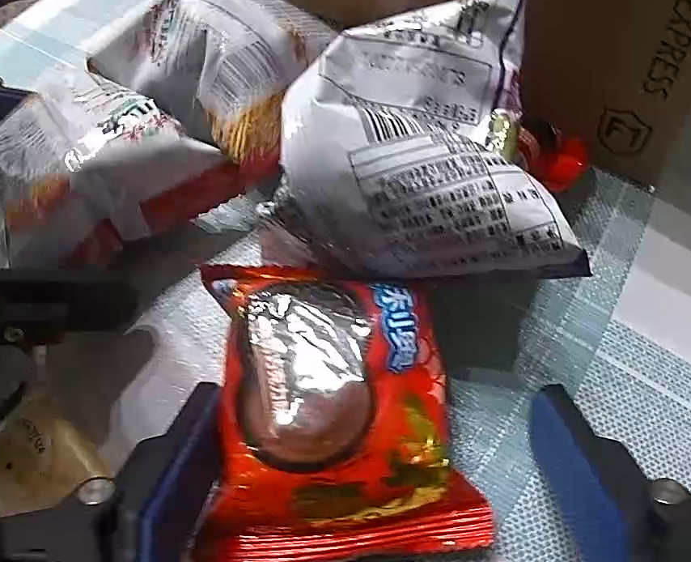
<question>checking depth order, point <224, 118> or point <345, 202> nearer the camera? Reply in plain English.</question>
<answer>The nearer to the camera, of point <224, 118> and point <345, 202>, is point <345, 202>.</answer>
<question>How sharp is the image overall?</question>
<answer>Somewhat soft and grainy</answer>
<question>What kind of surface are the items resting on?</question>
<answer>They are resting on a pale cloth-like covering with a blue-green and white checked pattern.</answer>
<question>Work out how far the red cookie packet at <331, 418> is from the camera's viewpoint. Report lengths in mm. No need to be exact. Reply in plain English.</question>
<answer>In this image, the depth of the red cookie packet at <331, 418> is roughly 95 mm.</answer>
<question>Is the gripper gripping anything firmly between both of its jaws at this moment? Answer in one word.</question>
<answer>No</answer>
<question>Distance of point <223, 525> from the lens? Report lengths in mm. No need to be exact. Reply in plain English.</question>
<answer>The range from the camera to point <223, 525> is 95 mm.</answer>
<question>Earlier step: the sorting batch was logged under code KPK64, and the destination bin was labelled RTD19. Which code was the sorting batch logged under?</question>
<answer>The sorting batch was logged under code KPK64.</answer>
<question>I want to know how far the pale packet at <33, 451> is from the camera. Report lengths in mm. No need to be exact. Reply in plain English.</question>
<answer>Measured from the camera, the pale packet at <33, 451> is 103 mm away.</answer>
